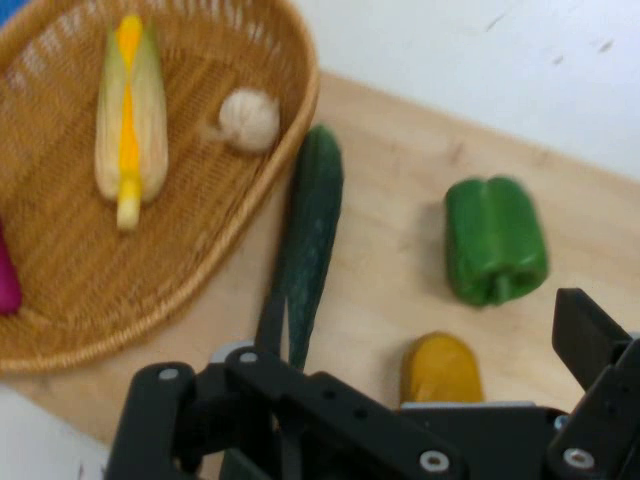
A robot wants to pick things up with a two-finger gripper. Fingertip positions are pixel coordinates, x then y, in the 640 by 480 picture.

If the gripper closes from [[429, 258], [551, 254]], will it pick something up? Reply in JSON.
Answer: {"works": true}

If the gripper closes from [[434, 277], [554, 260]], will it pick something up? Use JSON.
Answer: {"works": true}

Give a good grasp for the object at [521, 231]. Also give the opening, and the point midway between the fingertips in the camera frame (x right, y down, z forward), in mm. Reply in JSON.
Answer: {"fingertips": [[428, 253], [551, 251]], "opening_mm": 85, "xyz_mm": [118, 9, 424]}

